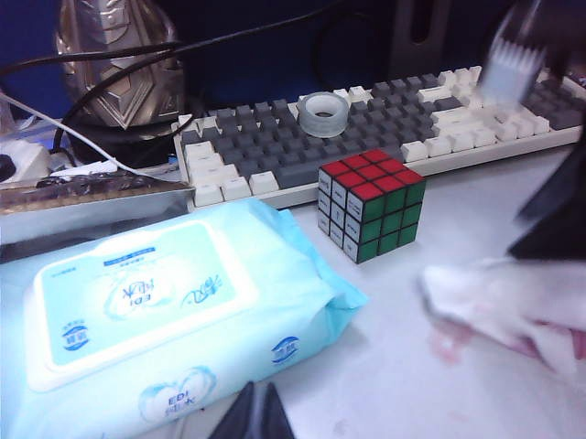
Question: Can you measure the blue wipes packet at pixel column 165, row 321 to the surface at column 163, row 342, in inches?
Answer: It comes to 0.4 in.

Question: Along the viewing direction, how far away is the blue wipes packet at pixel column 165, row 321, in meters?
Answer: 0.201 m or so.

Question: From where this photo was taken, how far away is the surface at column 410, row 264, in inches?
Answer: Approximately 12.1 in.

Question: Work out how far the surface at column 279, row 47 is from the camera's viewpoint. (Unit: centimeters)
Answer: It's roughly 52.0 cm from the lens.

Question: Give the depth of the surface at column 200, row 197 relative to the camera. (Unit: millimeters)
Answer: It's about 335 mm away.

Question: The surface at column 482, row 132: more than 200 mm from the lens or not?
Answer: Yes.

